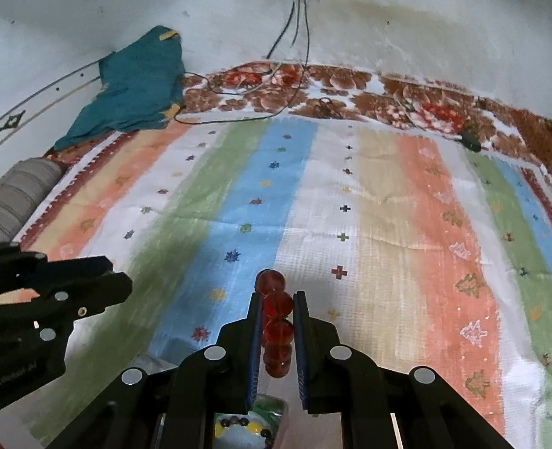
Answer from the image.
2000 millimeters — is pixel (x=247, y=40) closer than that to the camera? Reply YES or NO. YES
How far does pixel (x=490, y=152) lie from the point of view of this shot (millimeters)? Approximately 566 millimeters
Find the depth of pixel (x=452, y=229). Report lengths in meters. Approximately 0.370 meters
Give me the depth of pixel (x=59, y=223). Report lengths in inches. Approximately 17.3 inches
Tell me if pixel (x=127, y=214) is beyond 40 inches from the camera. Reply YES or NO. NO
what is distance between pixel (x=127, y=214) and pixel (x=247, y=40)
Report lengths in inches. Approximately 31.4 inches
